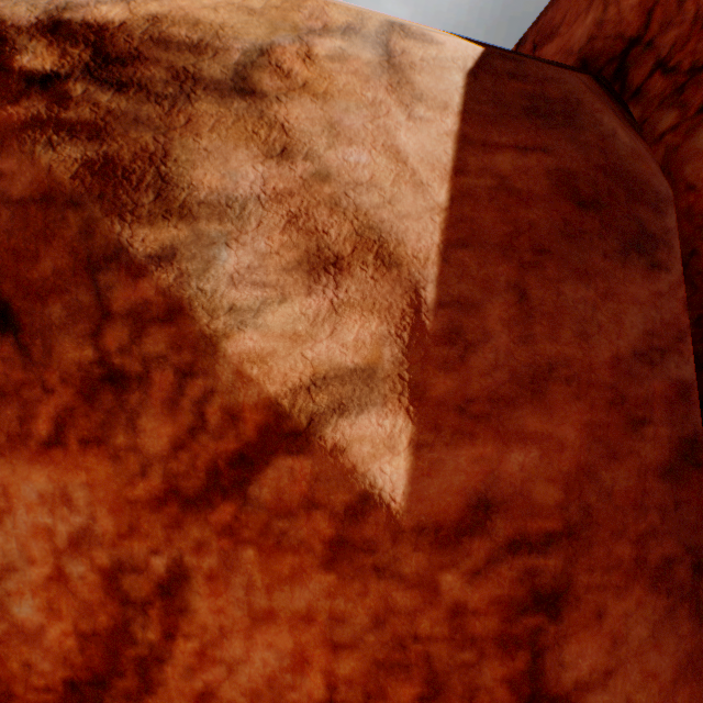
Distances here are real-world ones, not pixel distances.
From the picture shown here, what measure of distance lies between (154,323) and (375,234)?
1.25m

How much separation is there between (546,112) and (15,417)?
3.70 meters

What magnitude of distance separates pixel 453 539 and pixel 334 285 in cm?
143

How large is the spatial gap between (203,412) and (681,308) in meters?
2.98

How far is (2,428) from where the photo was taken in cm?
186

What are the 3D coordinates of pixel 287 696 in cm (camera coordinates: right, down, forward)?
(-33, 180, 183)

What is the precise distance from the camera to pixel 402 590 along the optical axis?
174cm

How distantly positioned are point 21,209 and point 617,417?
11.2 feet

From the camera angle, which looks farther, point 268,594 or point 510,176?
point 510,176

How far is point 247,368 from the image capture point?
1727mm

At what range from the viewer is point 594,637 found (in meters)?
1.83

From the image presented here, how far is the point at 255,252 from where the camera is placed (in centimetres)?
184

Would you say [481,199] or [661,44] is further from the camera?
[661,44]

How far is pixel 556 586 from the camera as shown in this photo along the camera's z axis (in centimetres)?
181

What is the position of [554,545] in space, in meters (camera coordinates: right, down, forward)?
(1.06, 1.01, 1.84)

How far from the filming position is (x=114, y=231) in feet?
5.70

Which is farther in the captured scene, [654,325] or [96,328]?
[654,325]

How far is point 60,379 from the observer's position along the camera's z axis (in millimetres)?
1813

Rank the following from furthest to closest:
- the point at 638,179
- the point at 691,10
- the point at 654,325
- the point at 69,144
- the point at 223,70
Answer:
the point at 691,10 → the point at 638,179 → the point at 654,325 → the point at 223,70 → the point at 69,144

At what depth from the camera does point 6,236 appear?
1786mm

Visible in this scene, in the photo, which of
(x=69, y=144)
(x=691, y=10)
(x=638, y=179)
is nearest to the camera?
(x=69, y=144)

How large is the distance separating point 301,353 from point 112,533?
1381mm

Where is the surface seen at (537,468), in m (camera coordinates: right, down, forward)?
(1.00, 0.63, 1.89)
